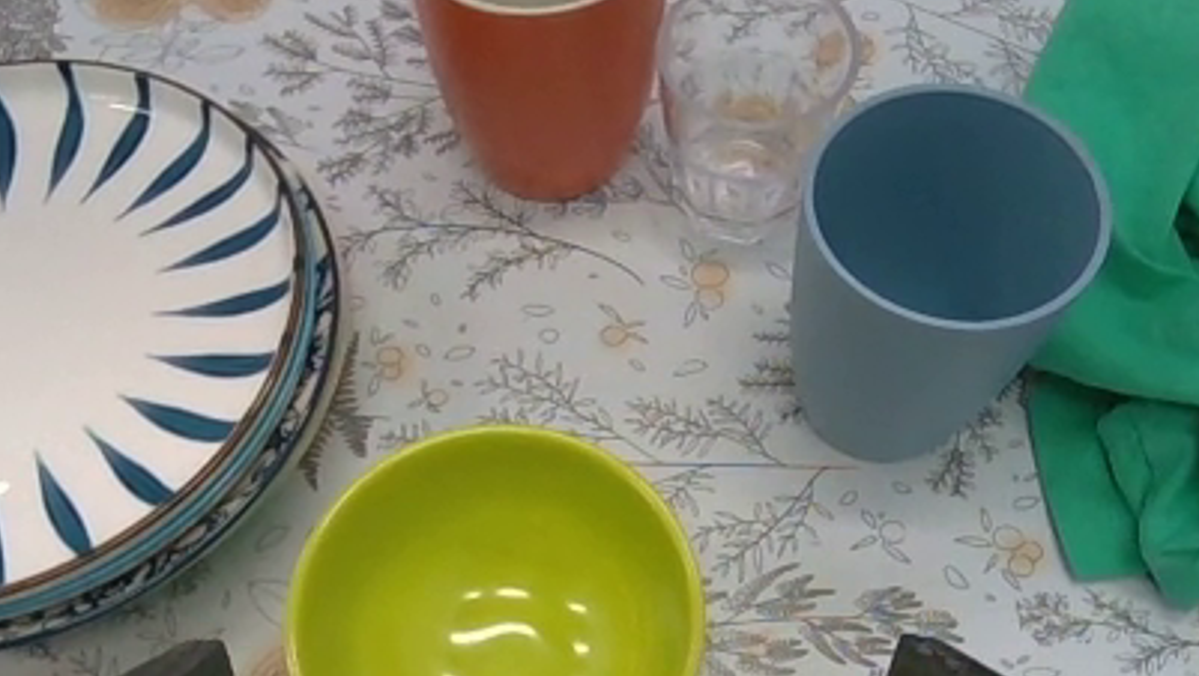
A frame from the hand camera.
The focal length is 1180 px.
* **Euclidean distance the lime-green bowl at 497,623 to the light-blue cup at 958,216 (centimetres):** 18.1
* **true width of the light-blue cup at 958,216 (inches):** 2.9
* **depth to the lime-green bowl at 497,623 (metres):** 0.350
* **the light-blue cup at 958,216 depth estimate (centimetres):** 34.4
